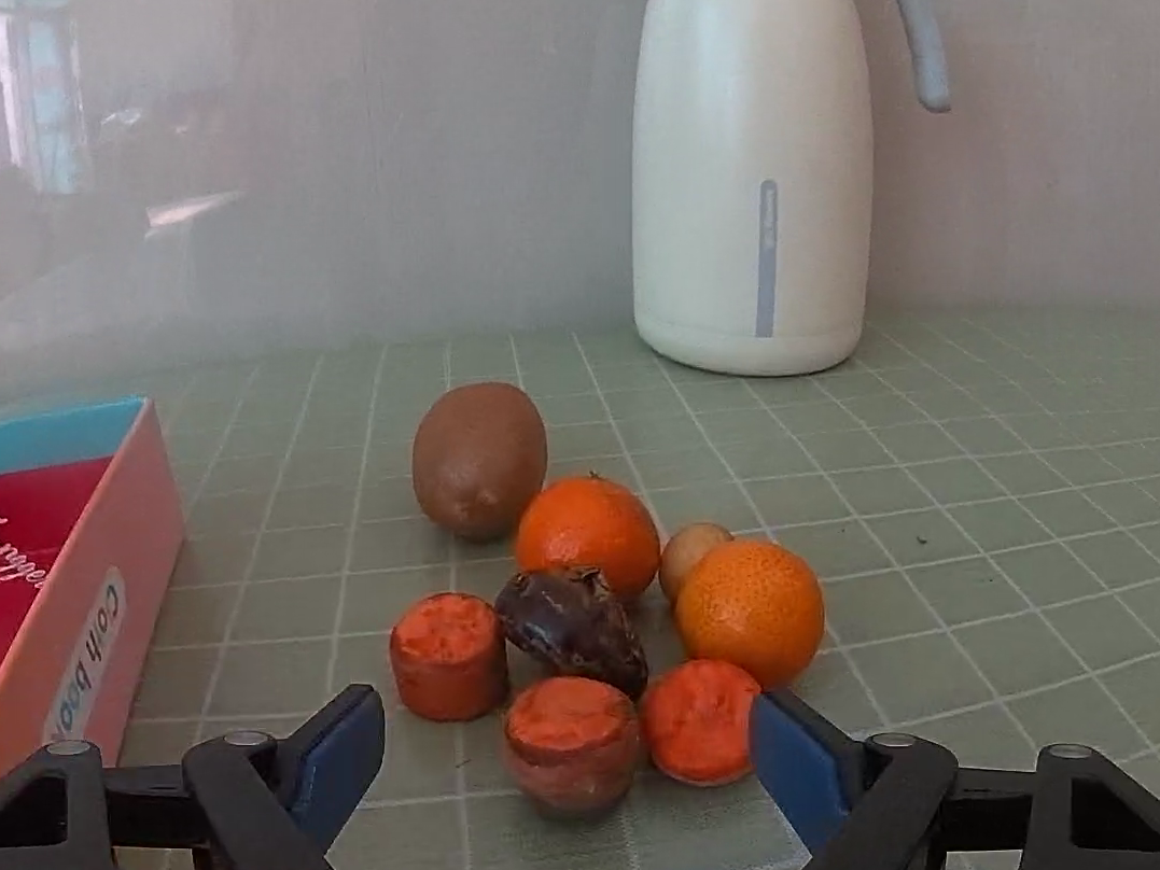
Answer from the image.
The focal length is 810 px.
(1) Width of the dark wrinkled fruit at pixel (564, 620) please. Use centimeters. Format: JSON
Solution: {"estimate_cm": 4}
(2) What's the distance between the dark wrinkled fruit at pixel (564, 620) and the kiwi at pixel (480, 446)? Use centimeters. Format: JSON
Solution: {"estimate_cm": 9}
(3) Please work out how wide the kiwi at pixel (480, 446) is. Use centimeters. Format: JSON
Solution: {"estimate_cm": 4}
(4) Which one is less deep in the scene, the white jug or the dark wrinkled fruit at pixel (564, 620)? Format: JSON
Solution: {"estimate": "dark wrinkled fruit"}
